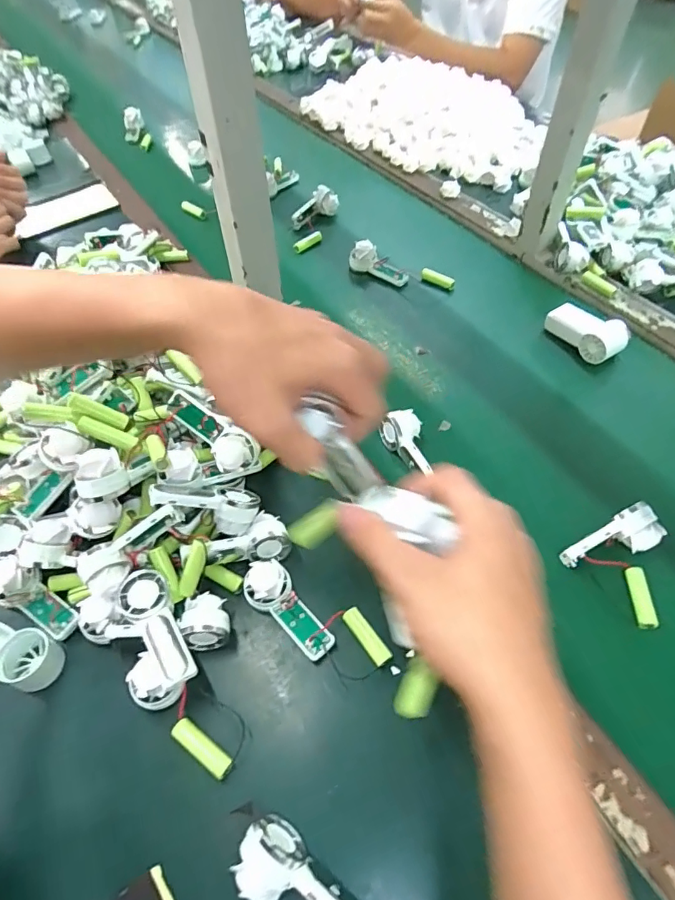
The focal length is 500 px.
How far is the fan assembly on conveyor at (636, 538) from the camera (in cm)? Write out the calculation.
Endpoints: (564, 550), (658, 627)
True size ≈ 10.5 cm
Size in the image = √((658 − 564)² + (627 − 550)²) = 122 px
Distance from the camera = focal length × true size / size in the image = 500 × 10.5 / 122 = 43.0 cm
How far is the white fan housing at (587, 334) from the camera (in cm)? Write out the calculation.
Endpoints: (544, 319), (626, 347)
True size ≈ 10.6 cm
Size in the image = √((626 − 544)² + (347 − 319)²) = 87 px
Distance from the camera = focal length × true size / size in the image = 500 × 10.6 / 87 = 60.9 cm
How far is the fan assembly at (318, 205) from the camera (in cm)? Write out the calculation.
Endpoints: (333, 190), (296, 231)
True size ≈ 9.0 cm
Size in the image = √((333 − 296)² + (231 − 190)²) = 55 px
Distance from the camera = focal length × true size / size in the image = 500 × 9.0 / 55 = 81.8 cm
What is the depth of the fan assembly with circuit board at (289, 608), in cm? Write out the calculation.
Endpoints: (251, 563), (320, 660)
True size ≈ 9.9 cm
Size in the image = √((320 − 251)² + (660 − 563)²) = 119 px
Distance from the camera = focal length × true size / size in the image = 500 × 9.9 / 119 = 41.6 cm
